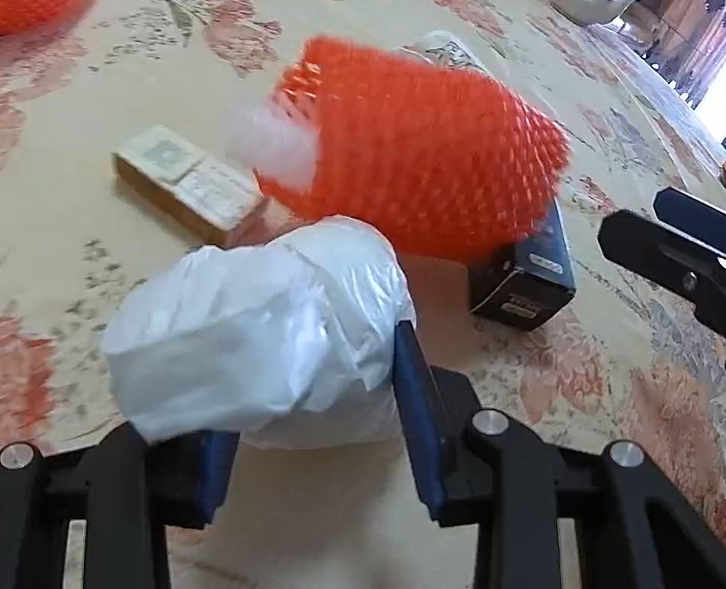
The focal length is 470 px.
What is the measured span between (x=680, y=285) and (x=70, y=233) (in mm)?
227

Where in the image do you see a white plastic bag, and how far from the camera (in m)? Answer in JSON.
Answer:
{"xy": [261, 330], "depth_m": 0.077}

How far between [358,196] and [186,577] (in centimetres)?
13.5

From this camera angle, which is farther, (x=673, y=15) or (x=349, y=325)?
(x=673, y=15)

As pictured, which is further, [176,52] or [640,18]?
[640,18]

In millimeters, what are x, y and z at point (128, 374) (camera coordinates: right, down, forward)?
(-36, 14, 66)

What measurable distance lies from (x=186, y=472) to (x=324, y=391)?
4.1 cm

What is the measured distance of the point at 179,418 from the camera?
68 millimetres

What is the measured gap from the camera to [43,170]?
6.77 inches

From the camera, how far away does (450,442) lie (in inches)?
3.25

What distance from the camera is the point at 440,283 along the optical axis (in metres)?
0.228

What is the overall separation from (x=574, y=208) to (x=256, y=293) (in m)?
0.307

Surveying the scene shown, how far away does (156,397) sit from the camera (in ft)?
0.220

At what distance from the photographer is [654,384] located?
0.829ft

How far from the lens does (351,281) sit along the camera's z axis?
0.349ft

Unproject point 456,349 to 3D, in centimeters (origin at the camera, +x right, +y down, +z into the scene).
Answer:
(4.3, 2.6, 21.0)

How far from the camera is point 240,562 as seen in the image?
13.1cm

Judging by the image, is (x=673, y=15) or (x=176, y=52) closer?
(x=176, y=52)
